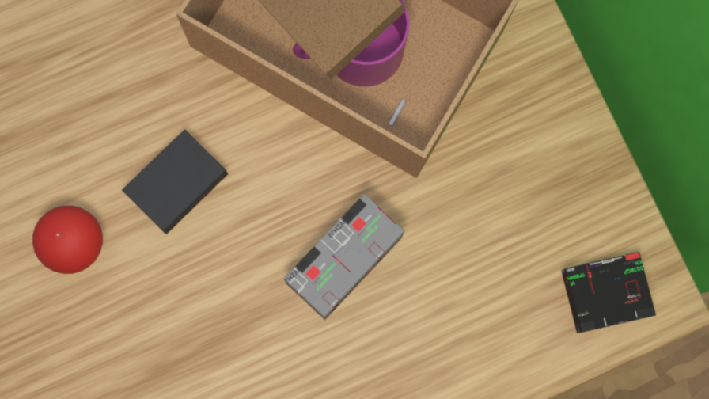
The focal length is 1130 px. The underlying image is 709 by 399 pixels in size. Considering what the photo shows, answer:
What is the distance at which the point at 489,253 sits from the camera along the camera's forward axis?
1261 millimetres

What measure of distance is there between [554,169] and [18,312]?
61.9 cm

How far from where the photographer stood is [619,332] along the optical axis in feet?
4.100

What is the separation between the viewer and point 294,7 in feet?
3.896

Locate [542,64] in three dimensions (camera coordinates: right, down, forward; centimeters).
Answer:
(21.6, -15.5, 129.5)

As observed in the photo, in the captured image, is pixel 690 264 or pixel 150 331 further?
pixel 690 264

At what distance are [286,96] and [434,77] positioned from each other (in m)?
0.173

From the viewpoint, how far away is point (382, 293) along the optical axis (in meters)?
1.252

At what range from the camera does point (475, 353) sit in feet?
4.079

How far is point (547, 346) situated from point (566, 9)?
885mm

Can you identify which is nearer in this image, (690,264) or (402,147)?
(402,147)

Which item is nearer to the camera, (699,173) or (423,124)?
(423,124)

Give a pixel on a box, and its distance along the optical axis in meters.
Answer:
(344, 256), 1.184 meters

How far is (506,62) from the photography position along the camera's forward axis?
1.295m

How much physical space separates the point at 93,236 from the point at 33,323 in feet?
0.420

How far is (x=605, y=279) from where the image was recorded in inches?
48.49

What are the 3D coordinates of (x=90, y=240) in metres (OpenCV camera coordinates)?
(-0.281, 0.043, 1.199)

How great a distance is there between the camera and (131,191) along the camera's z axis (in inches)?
48.64
